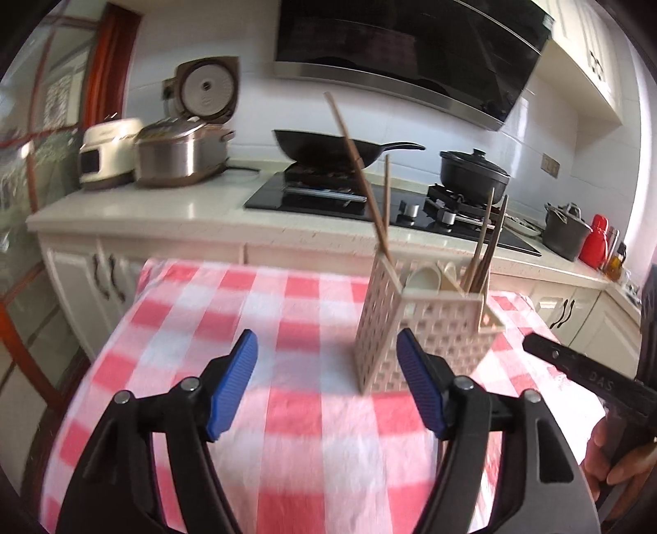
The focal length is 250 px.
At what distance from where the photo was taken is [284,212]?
18.14 inches

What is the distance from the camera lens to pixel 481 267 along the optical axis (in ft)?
0.845

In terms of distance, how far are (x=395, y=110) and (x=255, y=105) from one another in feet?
1.730

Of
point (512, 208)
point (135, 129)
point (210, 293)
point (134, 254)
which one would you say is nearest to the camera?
point (210, 293)

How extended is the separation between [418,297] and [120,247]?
0.580 m

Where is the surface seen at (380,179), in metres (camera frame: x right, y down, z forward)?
(0.202, -0.348, 0.917)

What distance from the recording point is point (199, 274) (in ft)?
1.347

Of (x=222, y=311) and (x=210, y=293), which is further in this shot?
(x=210, y=293)

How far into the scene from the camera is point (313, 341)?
32.1 cm

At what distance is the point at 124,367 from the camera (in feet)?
0.708

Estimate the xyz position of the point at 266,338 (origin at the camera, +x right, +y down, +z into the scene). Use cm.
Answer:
(-7.8, 8.8, 31.3)

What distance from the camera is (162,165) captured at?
51.3 centimetres

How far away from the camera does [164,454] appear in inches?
5.91

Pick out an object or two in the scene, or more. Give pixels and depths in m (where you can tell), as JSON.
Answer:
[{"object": "lidded pot", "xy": [472, 173], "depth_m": 0.584}, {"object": "red-and-white checked cloth", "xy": [288, 308], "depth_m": 0.372}, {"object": "white perforated utensil basket", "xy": [415, 329]}, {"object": "counter", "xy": [144, 210], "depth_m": 0.412}, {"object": "wok", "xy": [325, 148], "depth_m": 0.531}]

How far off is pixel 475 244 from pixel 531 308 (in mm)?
224

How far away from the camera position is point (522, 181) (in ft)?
3.091

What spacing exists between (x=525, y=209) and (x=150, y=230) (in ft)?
5.046

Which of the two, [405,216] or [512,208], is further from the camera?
[512,208]
